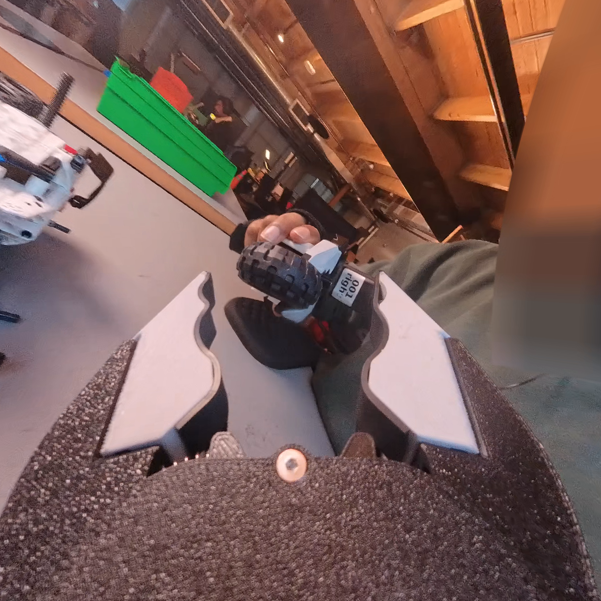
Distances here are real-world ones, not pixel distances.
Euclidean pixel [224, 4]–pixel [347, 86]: 2.88 m
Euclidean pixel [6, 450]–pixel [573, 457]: 0.35 m
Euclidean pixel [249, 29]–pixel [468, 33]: 4.10 m
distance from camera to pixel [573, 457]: 0.20 m
